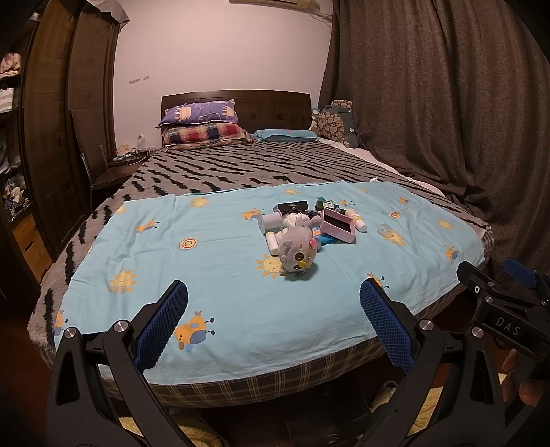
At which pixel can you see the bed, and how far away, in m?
(268,378), 0.240 m

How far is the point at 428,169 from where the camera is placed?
1.018 metres

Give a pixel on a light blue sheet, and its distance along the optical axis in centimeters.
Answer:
[213,261], 38.0 centimeters

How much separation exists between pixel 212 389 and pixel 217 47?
91.10 inches

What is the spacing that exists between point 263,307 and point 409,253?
1.072ft

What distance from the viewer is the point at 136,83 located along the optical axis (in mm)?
1372

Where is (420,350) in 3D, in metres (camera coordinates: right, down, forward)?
(0.052, 0.046, 0.051)

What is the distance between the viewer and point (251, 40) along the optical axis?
150.7 centimetres

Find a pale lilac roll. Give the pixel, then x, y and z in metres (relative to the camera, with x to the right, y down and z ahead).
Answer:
(270,221), at (-0.011, 0.000, 0.462)

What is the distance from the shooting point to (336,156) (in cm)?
135.4

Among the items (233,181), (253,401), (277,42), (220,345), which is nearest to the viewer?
(220,345)

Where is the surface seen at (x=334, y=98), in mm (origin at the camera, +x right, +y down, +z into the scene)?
(630, -1323, 1934)

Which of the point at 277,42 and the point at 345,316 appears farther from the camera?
the point at 277,42

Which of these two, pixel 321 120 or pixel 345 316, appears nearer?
pixel 345 316

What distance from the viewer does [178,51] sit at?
4.455 feet

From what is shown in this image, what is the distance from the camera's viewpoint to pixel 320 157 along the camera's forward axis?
126.3cm

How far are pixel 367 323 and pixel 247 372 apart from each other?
19.5 centimetres

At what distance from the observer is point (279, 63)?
1700mm

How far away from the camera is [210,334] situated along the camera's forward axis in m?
0.249

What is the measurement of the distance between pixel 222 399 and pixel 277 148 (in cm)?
147.2
